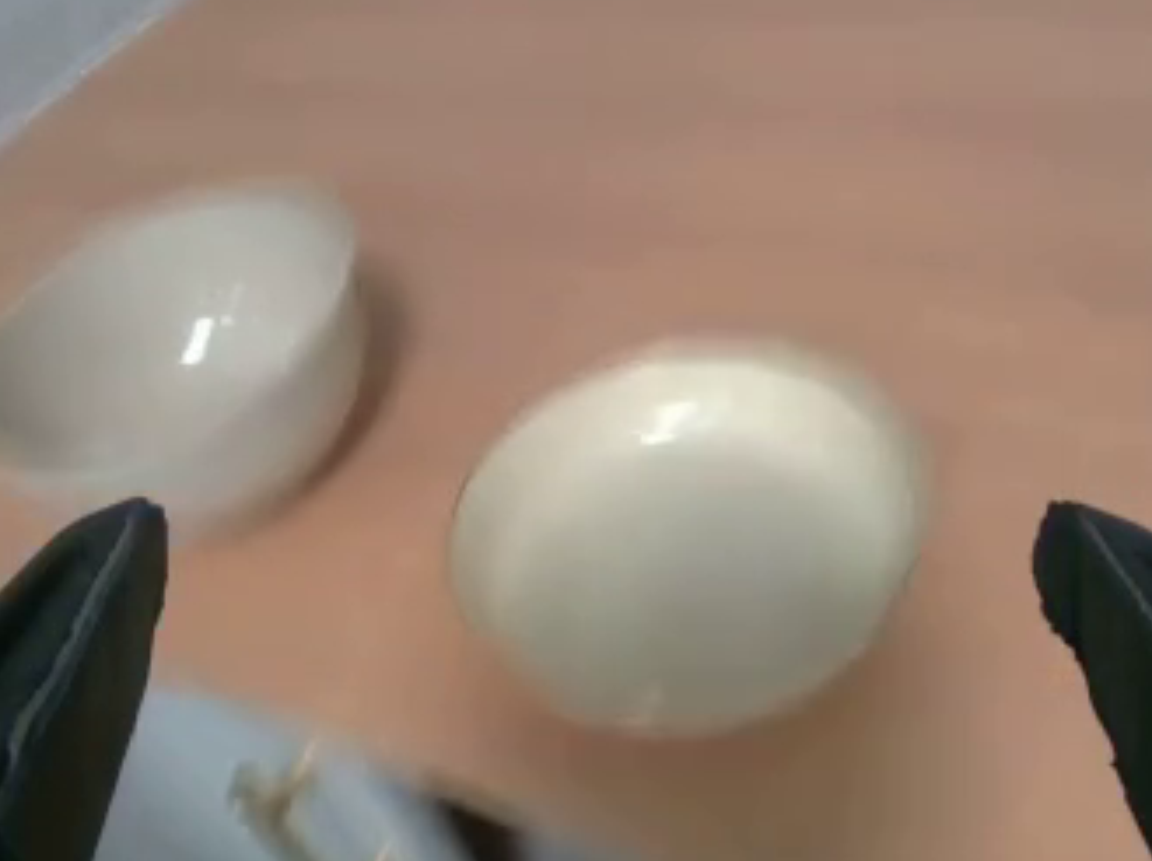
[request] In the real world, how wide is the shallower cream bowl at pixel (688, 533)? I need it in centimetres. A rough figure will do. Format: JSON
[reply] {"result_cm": 13}
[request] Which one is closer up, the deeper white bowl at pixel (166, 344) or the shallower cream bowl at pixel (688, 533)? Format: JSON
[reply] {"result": "shallower cream bowl"}
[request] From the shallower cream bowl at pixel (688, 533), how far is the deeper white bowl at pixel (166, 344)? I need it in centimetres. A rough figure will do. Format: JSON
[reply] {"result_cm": 24}
